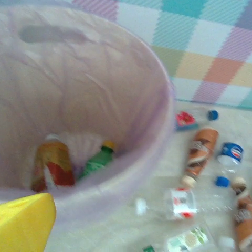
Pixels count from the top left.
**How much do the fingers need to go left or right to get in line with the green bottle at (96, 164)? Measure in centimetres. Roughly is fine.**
left 12 cm

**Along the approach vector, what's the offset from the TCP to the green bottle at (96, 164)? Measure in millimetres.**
approx. 276 mm

